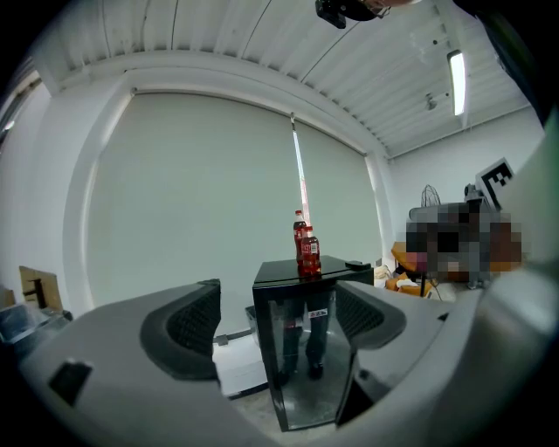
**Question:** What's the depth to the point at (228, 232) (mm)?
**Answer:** Close to 835 millimetres.

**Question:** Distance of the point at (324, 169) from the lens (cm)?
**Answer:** About 142.0 centimetres.

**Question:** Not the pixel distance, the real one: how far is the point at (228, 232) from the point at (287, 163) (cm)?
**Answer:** About 81.0 centimetres, straight-line.

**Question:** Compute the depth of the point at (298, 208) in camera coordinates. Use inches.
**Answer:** Approximately 45.2 inches.

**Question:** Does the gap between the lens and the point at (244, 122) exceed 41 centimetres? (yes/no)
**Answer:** Yes.

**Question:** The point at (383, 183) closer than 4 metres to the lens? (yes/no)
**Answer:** Yes.

